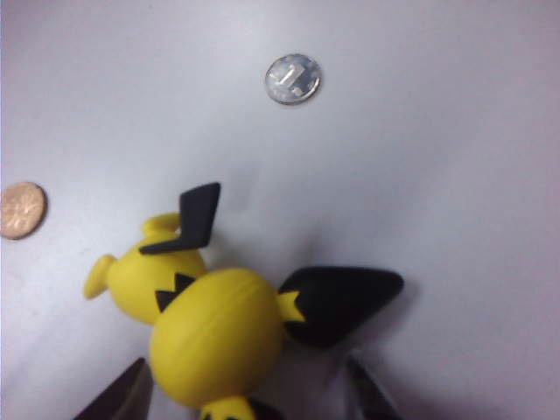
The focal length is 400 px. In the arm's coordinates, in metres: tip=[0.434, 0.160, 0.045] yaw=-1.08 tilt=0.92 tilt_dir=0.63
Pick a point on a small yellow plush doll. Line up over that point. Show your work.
Small yellow plush doll: pixel (210, 328)
Going straight down, the gripper lands at: (247, 363)
Gap right in the picture ≈ -0.004 m
Gap up in the picture ≈ 0.007 m
Picture right, in the arm's axes = (cos(yaw), sin(yaw)) = (cos(-1.08), sin(-1.08)) = (0.471, -0.882)
Picture up, in the arm's axes = (-sin(yaw), cos(yaw)) = (0.882, 0.471)
Move = gap right × picture right + gap up × picture up = -0.004 × (0.471, -0.882) + 0.007 × (0.882, 0.471) = (0.004, 0.007) m
Target = tip + move = (0.434, 0.160) + (0.004, 0.007) = (0.438, 0.167) m
Length of the move = √(0.004² + 0.007²) = 0.008 m
Lined up already (within 0.02 m)? 0.008 < 0.02, so yes
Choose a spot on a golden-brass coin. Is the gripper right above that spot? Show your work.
Golden-brass coin: pixel (19, 210)
Going straight down, the gripper lands at: (247, 363)
Gap right in the picture ≈ -0.088 m
Gap up in the picture ≈ 0.047 m
Picture right, in the arm's axes = (cos(yaw), sin(yaw)) = (cos(-1.08), sin(-1.08)) = (0.471, -0.882)
Picture up, in the arm's axes = (-sin(yaw), cos(yaw)) = (0.882, 0.471)
Move = gap right × picture right + gap up × picture up = -0.088 × (0.471, -0.882) + 0.047 × (0.882, 0.471) = (0.000, 0.100) m
Target = tip + move = (0.434, 0.160) + (0.000, 0.100) = (0.434, 0.260) m
Length of the move = √(0.000² + 0.100²) = 0.100 m
Lined up (within 0.02 m)? 0.100 ≥ 0.02, so no
